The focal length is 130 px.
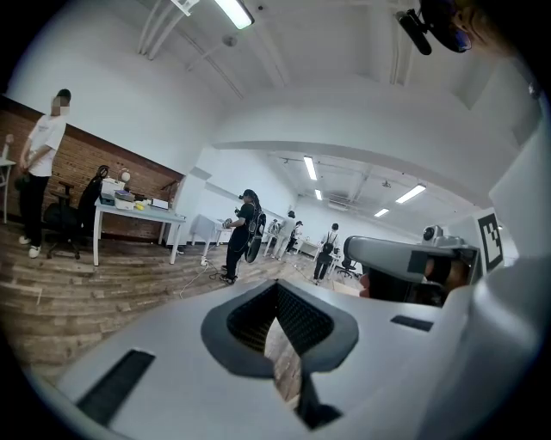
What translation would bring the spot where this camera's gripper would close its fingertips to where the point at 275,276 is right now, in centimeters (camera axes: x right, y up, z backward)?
(-2.7, -133.8, -272.3)

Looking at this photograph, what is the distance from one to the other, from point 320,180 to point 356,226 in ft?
9.688

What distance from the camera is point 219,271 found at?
2.098 meters

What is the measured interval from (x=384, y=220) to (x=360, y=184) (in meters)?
2.940

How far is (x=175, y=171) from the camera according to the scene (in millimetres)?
1824

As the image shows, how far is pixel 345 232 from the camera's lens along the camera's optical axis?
5.740 m

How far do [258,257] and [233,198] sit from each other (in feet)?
6.057

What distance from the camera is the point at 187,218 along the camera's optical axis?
2199mm

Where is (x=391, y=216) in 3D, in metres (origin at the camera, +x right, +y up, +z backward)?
(5.482, 0.010, -4.965)

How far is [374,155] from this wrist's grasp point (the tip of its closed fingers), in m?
1.423

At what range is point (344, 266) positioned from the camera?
5173 mm

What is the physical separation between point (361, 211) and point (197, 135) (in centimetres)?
666.7

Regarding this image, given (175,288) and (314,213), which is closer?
(175,288)

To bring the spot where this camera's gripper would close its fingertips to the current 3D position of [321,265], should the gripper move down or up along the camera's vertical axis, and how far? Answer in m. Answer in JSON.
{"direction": "down", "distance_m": 1.383}

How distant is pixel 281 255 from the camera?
4282 mm

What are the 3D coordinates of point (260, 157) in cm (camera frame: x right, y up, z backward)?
(-44.8, 170.9, -355.3)

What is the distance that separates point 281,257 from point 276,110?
401.7cm

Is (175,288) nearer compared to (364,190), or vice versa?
(175,288)

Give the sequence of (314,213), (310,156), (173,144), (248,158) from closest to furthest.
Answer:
(173,144), (310,156), (248,158), (314,213)

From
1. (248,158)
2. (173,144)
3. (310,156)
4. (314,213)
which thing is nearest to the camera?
(173,144)

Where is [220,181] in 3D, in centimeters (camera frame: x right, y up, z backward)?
(-123.6, 78.1, -273.0)

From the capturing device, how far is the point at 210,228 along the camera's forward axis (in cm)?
239.4

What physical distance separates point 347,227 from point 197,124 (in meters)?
6.574

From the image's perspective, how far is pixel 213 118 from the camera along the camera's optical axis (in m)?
1.927

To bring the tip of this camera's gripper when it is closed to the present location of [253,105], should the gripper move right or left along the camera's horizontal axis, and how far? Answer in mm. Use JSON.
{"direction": "left", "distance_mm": 370}

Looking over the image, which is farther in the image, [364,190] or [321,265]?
[364,190]

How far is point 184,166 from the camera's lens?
188.2 centimetres
